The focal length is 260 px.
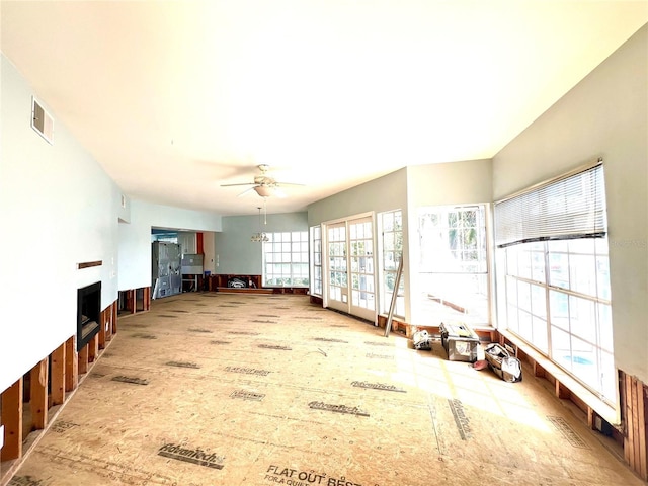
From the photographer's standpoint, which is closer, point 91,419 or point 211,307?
point 91,419

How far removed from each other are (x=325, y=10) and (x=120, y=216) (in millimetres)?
5268

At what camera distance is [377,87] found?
2.00 meters

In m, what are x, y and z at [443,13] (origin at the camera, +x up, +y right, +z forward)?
(1.21, 0.63, 1.38)

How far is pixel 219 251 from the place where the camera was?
9.40 meters

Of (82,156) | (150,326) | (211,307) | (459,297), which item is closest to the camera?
(82,156)

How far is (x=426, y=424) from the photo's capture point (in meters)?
2.13

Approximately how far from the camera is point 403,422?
2.16 metres

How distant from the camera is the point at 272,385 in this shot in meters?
2.78

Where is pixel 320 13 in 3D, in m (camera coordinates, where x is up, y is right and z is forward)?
(1.18, -0.02, 1.35)

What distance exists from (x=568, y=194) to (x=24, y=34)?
12.7 ft

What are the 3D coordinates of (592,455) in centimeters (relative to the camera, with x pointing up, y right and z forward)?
(-146, 185, 180)

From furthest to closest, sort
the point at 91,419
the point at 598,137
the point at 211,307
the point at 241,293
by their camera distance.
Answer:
1. the point at 241,293
2. the point at 211,307
3. the point at 91,419
4. the point at 598,137

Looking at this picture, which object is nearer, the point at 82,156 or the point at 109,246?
the point at 82,156

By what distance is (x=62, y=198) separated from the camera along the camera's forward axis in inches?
91.7

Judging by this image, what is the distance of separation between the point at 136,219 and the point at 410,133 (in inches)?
249

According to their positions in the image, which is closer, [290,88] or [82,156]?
[290,88]

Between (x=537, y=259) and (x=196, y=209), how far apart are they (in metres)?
7.82

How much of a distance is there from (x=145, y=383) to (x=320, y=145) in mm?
3327

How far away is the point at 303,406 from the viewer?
94.0 inches

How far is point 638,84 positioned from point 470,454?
8.60 ft

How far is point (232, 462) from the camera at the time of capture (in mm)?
1771

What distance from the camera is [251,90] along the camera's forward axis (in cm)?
199
